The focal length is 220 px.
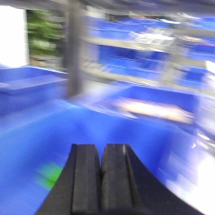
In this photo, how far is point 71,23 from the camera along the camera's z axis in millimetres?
808

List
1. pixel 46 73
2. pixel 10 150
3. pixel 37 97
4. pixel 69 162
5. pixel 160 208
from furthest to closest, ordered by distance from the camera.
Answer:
pixel 46 73
pixel 37 97
pixel 10 150
pixel 69 162
pixel 160 208

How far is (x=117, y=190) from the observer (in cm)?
8.5

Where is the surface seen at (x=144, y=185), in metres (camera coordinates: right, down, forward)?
(0.013, 0.028, 0.083)

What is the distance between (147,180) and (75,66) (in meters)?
0.791

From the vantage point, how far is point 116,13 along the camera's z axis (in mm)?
896

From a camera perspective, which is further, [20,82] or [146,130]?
[20,82]

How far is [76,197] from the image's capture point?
7.9 cm

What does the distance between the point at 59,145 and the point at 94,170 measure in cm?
48.2

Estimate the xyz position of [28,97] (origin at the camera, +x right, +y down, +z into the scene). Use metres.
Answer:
(-0.276, -0.037, 0.769)

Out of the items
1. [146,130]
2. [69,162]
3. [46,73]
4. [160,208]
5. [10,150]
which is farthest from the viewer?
[46,73]

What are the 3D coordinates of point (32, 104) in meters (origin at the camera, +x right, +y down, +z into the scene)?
(-0.268, -0.010, 0.792)

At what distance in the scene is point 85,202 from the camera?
7.7 centimetres

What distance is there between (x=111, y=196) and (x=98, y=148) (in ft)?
1.683

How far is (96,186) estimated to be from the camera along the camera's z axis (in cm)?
8.7

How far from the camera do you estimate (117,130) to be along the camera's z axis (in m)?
0.552

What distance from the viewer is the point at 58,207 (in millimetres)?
74

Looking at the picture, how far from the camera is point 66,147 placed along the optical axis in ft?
1.881

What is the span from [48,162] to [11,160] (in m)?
0.109

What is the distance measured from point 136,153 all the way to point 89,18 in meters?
0.559

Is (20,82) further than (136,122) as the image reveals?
Yes

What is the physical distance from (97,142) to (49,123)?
137 mm
